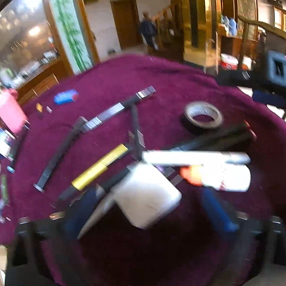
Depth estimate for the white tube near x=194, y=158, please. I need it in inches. 5.3 in
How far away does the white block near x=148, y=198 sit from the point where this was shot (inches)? 4.6 in
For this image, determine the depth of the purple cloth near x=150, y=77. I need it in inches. 12.7 in
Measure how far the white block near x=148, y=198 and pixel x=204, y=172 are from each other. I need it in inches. 2.4 in
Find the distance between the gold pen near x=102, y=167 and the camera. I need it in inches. 6.5 in
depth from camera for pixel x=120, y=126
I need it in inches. 8.5 in
